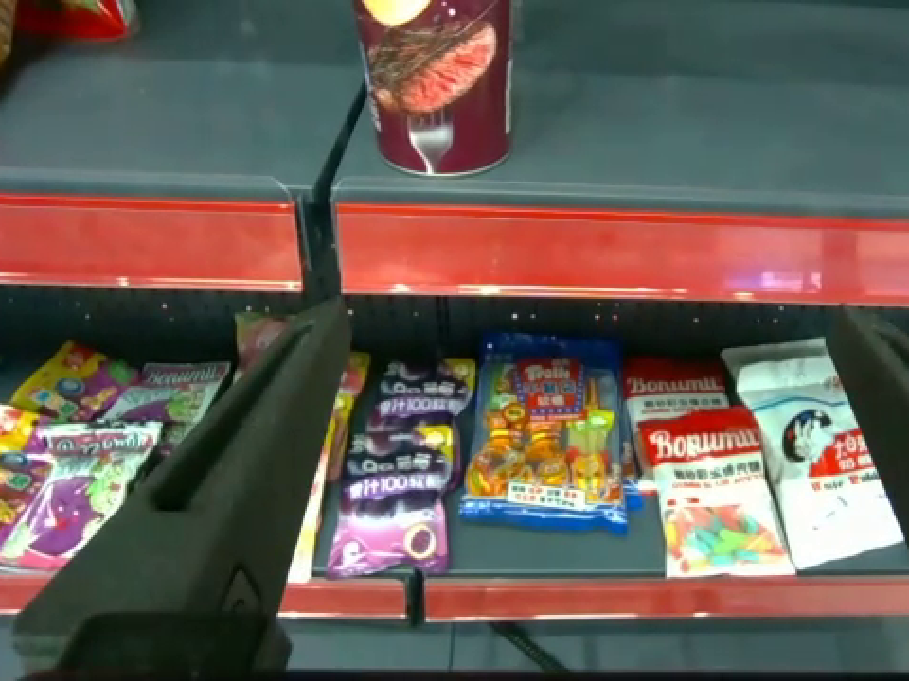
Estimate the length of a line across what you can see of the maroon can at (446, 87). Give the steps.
Actual size: about 5.9 cm
Edge pixels: (368, 87), (508, 87)
Size in pixels = 508 - 368 = 140 px
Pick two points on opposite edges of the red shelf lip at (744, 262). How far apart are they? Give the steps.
Actual size: about 3.8 cm
Edge pixels: (744, 298), (746, 213)
Size in pixels = sqrt((746 - 744)^2 + (298 - 213)^2) = 85 px
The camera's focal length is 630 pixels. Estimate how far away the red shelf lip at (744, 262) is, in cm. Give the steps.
Depth = focal length * actual size / size in pixels = 630 * 3.8 / 85 = 28.2 cm
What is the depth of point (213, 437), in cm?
9.2
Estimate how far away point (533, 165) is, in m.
0.290
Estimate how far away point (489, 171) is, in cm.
28.4
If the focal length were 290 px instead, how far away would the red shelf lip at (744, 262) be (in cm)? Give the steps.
Depth = focal length * actual size / size in pixels = 290 * 3.8 / 85 = 13.0 cm
